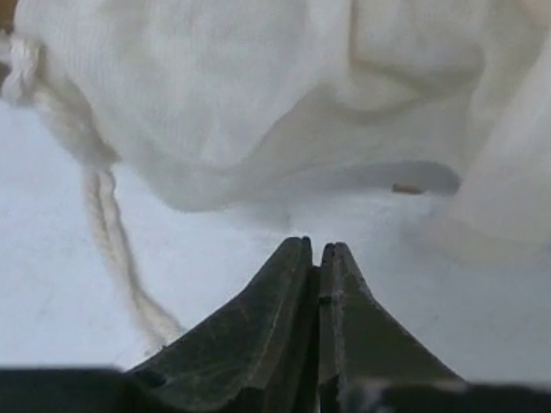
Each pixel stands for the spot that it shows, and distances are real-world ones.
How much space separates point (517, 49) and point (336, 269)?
0.211ft

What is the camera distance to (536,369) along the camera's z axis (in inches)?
10.24

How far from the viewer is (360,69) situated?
154 millimetres

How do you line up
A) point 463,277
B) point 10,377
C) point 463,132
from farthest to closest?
point 463,277, point 463,132, point 10,377

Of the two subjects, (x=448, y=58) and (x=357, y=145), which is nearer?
(x=448, y=58)

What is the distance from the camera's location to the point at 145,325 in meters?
0.283

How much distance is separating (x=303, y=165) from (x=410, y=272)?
10.7 cm

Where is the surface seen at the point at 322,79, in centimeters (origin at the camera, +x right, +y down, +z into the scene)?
(1.1, -2.9, 15.1)

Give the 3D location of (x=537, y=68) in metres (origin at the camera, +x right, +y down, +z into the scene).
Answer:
(0.050, -0.026, 0.125)

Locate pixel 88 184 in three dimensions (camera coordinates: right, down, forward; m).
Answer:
(-0.077, -0.009, 0.290)

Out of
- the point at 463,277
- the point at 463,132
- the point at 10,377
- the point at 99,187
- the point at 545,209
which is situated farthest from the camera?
the point at 99,187

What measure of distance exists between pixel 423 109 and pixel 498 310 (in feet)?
0.421

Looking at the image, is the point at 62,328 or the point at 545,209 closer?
the point at 545,209

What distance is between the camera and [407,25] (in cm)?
14.6

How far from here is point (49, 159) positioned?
29.5 centimetres

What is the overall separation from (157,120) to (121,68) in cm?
1.5

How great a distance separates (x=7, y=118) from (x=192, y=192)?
14.6 centimetres

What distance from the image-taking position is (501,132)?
13.0 cm

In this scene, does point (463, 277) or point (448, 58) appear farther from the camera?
point (463, 277)

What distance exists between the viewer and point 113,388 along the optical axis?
35mm

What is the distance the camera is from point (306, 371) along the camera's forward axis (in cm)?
8.6

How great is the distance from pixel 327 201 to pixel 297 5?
135mm

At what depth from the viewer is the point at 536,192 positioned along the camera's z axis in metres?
0.135
